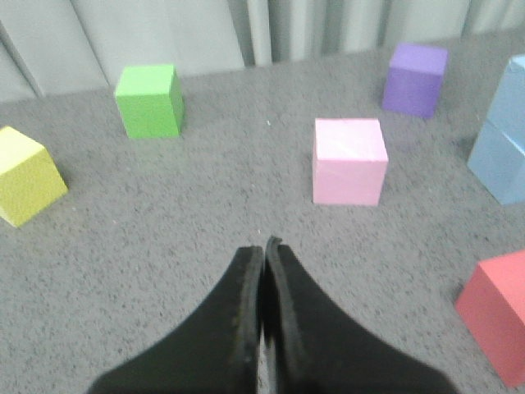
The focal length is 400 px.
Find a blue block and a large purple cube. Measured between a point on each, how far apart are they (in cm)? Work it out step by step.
Blue block: pixel (496, 160), depth ≈ 38.4 cm
Large purple cube: pixel (416, 70), depth ≈ 45.6 cm
Gap in the image plane ≈ 11.6 cm
Depth gap = 45.6 − 38.4 = 7.2 cm
Distance = √(gap in the image plane² + depth gap²) = √(11.6² + 7.2²) = 13.7 cm
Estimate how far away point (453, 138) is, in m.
0.463
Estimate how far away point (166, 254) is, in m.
0.361
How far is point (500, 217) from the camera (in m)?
0.379
